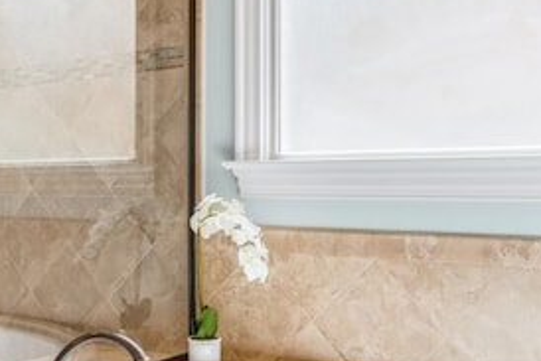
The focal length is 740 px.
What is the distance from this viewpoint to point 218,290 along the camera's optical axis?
7.25 ft

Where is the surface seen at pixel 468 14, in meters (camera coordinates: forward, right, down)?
(1.88, 0.50, -0.42)

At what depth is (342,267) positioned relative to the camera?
6.60ft

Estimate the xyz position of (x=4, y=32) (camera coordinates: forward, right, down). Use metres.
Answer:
(1.70, -0.63, -0.35)

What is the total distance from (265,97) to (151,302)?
0.68m

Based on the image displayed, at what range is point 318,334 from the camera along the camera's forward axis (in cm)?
205

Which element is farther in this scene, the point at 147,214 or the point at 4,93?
the point at 147,214

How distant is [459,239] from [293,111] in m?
0.60

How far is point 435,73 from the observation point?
75.7 inches

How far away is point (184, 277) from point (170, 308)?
11 cm

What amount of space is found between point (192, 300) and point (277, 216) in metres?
0.39

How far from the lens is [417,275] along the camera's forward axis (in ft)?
6.24

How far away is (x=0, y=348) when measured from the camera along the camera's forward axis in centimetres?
167

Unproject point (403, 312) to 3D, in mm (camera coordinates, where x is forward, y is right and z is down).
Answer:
(1923, 343, 342)

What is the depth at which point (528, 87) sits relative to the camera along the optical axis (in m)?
1.81

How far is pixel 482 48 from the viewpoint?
1.87 meters

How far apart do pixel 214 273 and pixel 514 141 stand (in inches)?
37.0

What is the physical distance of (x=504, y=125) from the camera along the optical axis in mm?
1844

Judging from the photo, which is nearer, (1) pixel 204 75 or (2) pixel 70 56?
(2) pixel 70 56

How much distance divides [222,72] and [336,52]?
1.18 ft

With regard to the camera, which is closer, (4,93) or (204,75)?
(4,93)
